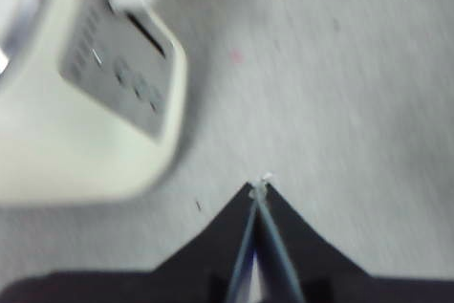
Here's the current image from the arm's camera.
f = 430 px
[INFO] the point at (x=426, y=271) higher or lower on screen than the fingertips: lower
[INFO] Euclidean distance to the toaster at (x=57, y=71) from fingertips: 14.2 cm
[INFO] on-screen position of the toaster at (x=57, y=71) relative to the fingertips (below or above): above
